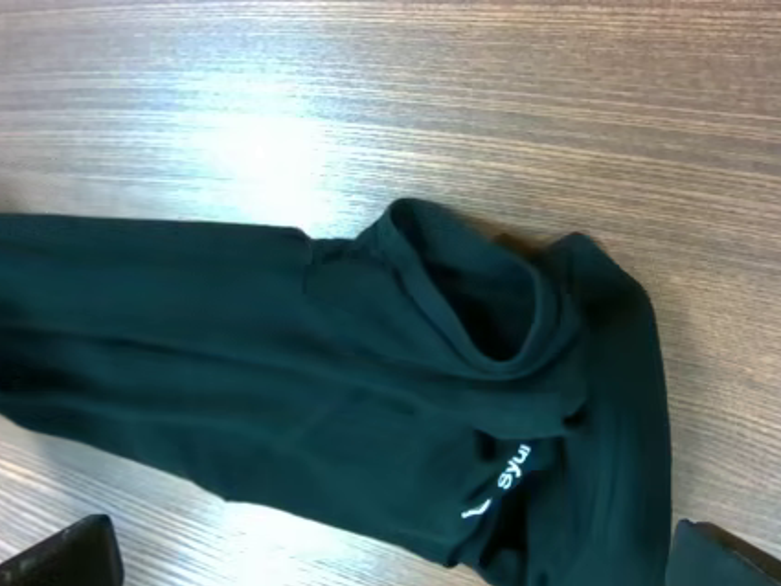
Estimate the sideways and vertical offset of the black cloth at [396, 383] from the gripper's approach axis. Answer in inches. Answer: 0.3 to the left, 3.6 down
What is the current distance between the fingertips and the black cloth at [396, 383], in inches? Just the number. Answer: 9.2
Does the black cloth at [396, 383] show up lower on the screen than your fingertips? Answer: no
